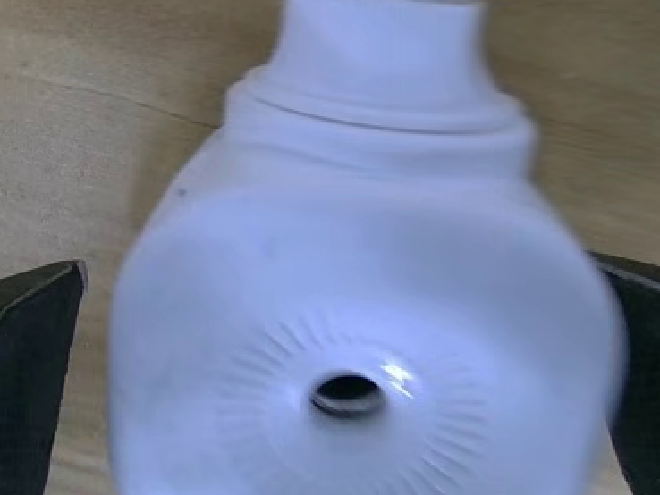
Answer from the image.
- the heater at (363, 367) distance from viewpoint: 3.2 in.
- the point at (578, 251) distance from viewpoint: 3.2 in.
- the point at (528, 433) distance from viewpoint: 3.3 in.
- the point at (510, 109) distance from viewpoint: 3.4 in.
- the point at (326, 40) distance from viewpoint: 3.1 in.
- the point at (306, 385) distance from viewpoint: 3.2 in.
